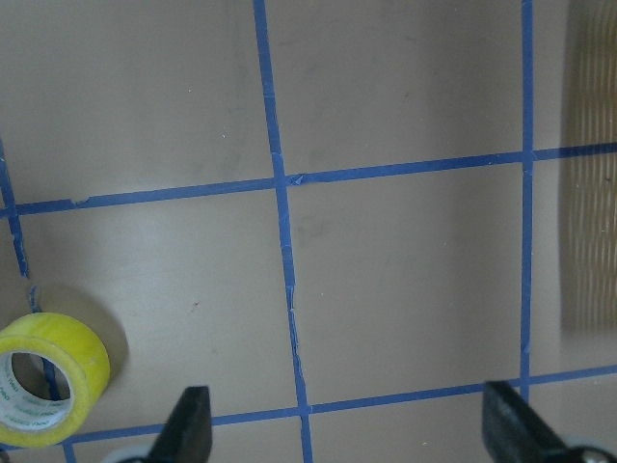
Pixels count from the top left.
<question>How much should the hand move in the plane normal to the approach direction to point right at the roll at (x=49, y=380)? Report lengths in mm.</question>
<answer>275 mm to the left / 119 mm down</answer>
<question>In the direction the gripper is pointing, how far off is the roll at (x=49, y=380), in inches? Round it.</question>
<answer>roughly 11 in</answer>
